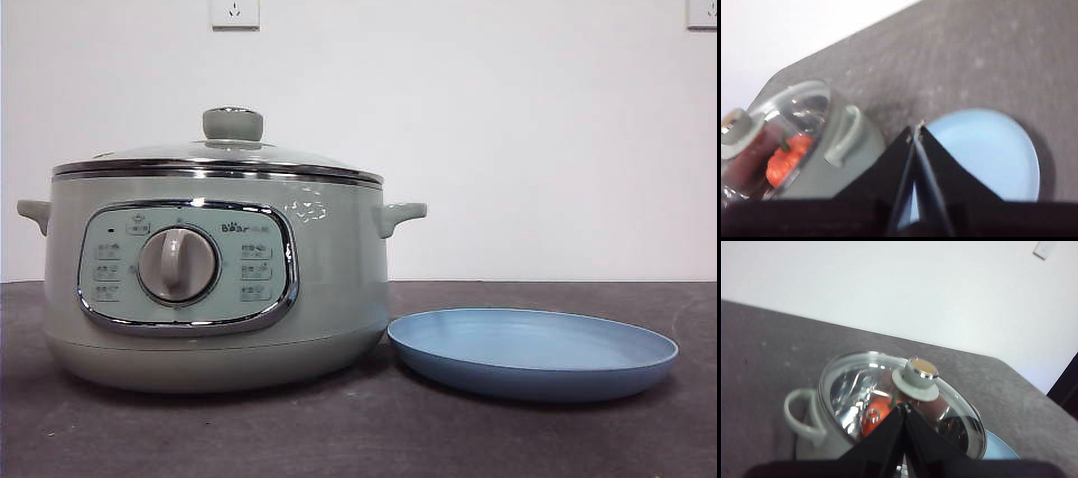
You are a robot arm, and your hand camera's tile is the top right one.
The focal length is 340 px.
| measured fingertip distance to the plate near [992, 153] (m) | 0.284 |
